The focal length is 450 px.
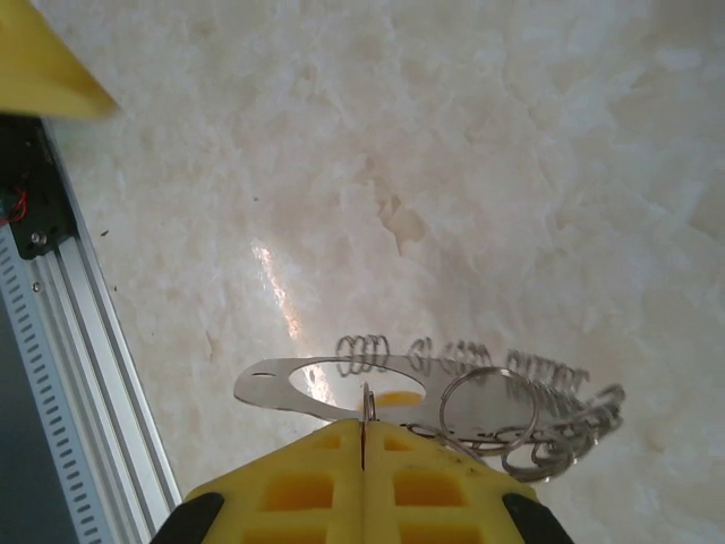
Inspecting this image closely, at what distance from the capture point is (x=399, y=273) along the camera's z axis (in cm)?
33.3

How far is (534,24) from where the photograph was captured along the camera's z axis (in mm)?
309

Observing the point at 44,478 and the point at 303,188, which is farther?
the point at 44,478

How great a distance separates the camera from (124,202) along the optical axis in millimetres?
415

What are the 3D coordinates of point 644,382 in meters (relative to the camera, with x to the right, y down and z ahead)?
(0.180, 0.068, 0.282)

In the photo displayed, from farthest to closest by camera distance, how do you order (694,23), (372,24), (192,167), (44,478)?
(44,478), (192,167), (372,24), (694,23)

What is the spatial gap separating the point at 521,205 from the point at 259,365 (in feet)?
0.773

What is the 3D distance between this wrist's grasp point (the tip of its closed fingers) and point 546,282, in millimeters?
245

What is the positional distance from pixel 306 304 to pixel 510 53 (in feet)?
0.779

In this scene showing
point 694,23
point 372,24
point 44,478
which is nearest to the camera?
point 694,23

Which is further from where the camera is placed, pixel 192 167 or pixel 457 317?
pixel 192 167

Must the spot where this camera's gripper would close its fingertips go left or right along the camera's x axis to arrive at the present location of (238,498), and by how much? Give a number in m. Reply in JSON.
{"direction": "left", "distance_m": 0.018}

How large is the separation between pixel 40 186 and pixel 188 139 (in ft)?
0.565

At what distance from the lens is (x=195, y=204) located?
391 mm

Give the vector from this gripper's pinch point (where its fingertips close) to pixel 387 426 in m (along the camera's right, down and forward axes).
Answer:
(0.004, -0.006, -0.007)

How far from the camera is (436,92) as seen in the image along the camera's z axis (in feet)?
1.079

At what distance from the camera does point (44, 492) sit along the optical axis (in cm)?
43.4

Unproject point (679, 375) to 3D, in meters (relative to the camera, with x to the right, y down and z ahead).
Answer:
(0.198, 0.062, 0.276)

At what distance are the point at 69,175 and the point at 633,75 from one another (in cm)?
49.3

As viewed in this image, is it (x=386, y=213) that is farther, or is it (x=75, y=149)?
(x=75, y=149)

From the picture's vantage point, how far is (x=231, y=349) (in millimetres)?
374

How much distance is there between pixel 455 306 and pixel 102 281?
0.330 meters

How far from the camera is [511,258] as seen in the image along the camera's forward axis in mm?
309

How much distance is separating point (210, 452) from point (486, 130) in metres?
0.340

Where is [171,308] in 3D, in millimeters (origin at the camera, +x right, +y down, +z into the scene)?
(-170, 28, 394)

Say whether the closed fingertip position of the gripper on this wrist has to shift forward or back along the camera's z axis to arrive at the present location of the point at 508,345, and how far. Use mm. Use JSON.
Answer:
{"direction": "forward", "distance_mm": 215}

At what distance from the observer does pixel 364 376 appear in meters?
0.339
